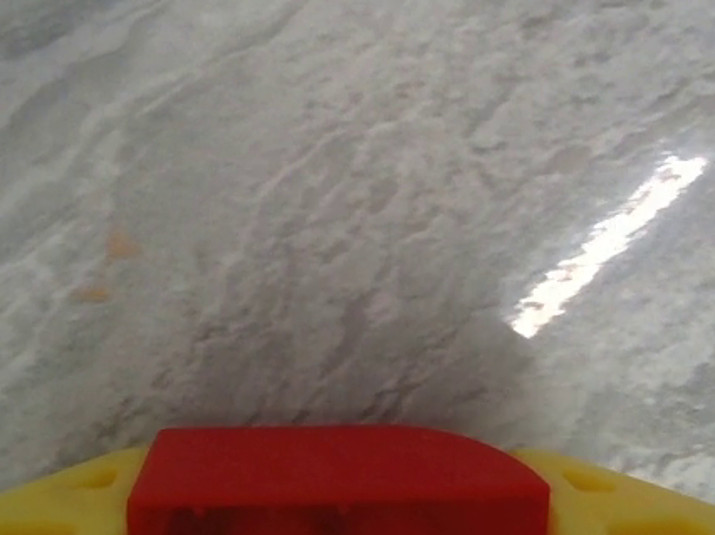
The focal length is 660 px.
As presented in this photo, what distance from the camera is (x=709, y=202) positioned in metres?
0.100

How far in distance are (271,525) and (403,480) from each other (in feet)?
0.050

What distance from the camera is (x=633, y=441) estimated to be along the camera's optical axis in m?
0.105

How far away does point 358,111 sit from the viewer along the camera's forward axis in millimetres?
91

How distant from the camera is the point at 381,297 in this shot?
96 mm

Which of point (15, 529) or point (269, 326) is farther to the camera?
point (269, 326)

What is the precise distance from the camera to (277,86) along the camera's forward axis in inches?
3.51

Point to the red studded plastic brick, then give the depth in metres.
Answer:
(336, 512), 0.076 metres

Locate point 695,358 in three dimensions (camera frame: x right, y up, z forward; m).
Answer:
(0.052, -0.014, 0.104)

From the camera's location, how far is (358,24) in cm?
8.9

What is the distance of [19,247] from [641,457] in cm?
9.8

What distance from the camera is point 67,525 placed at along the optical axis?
0.228ft

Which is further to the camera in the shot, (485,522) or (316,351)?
(316,351)

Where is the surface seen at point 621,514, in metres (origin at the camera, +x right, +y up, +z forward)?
(0.028, -0.026, 0.073)

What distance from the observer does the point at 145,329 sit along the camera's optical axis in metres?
0.092

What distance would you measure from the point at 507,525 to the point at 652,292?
1.81 inches

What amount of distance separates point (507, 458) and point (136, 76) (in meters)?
0.069
